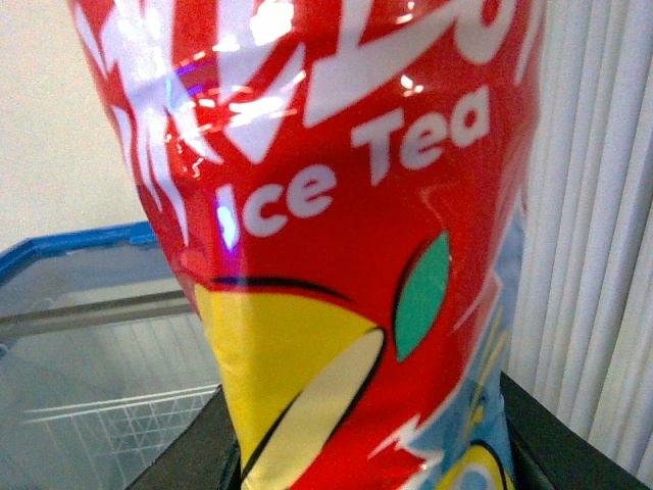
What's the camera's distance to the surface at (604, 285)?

Roughly 44.9 centimetres

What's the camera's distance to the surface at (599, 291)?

Roughly 46.1 centimetres

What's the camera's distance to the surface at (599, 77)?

Roughly 41.1 centimetres

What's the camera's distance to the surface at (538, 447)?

Roughly 6.5 centimetres

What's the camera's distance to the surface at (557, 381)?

Roughly 56.3 centimetres

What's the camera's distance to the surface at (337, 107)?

Roughly 5.0 centimetres

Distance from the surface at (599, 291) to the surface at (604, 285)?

Roughly 1.5 centimetres

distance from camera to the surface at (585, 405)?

Roughly 51.8 centimetres

